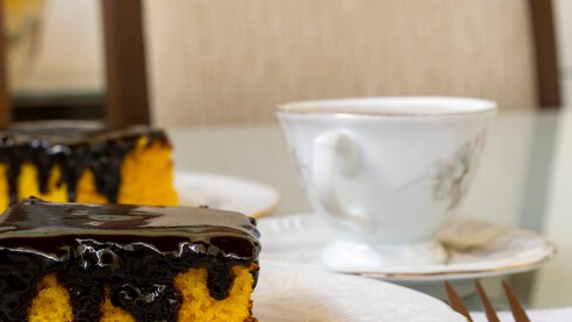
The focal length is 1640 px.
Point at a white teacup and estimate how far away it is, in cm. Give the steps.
Position in the image: (386, 171)
Edges: (307, 192), (481, 148)
Size in the image = sqrt((481 - 307)**2 + (192 - 148)**2) = 179 px
Actual size ~ 7.3 cm
Distance from the camera = focal length * actual size / size in the image = 1640 * 7.3 / 179 = 66.9 cm
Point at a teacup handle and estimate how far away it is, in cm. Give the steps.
Position in the image: (326, 178)
Edges: (326, 131), (345, 226)
Size in the image = sqrt((345 - 326)**2 + (226 - 131)**2) = 97 px
Actual size ~ 3.9 cm
Distance from the camera = focal length * actual size / size in the image = 1640 * 3.9 / 97 = 65.9 cm
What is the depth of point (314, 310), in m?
0.585
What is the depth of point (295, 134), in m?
0.681
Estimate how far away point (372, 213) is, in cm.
66.9
